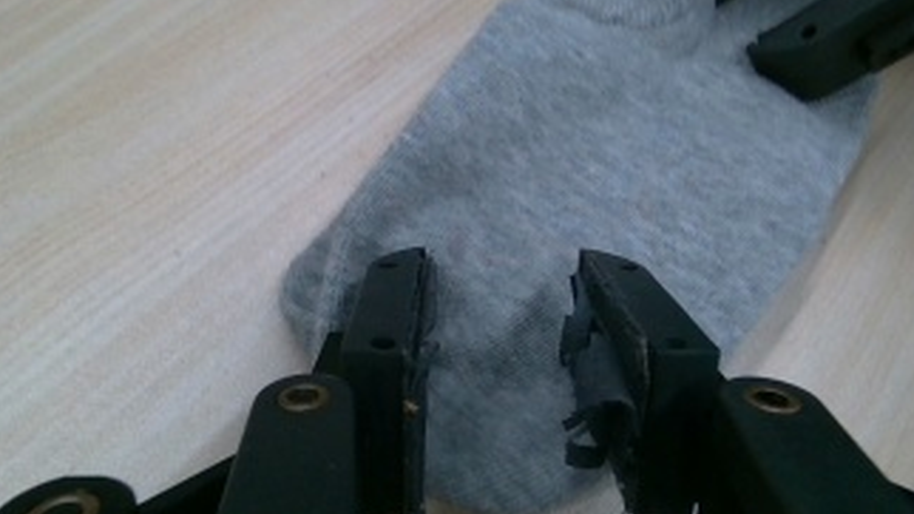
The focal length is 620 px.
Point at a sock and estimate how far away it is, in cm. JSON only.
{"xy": [603, 137], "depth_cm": 13.8}
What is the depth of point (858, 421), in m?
0.123
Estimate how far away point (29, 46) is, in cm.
14.2
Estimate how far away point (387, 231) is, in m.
0.106
